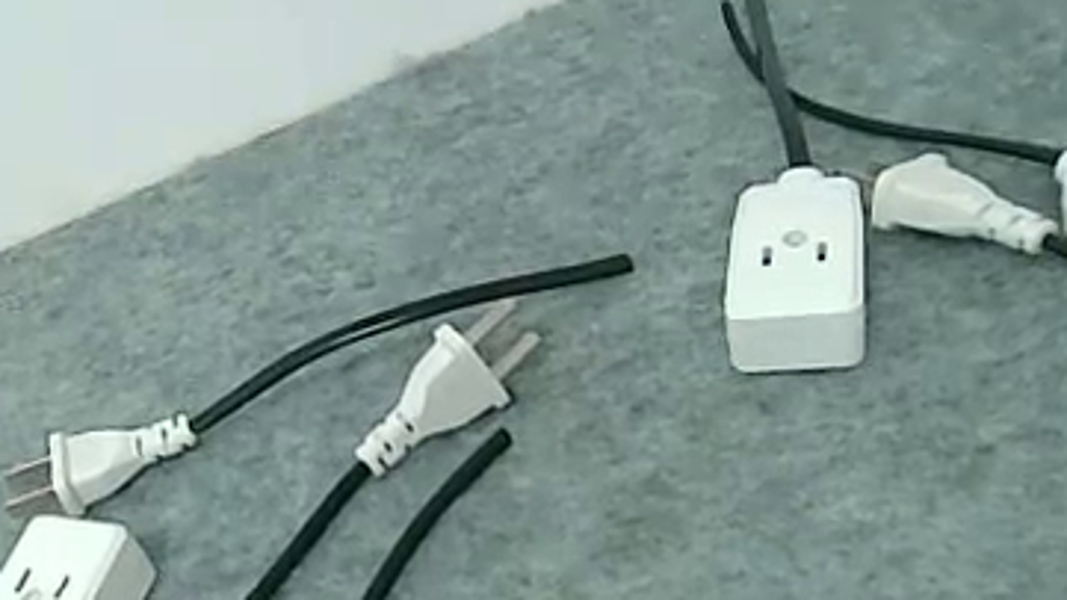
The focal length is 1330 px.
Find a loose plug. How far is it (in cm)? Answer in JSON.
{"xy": [441, 376], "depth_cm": 32.5}
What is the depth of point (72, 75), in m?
0.44
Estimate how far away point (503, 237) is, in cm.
38.3
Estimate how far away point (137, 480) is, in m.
0.36
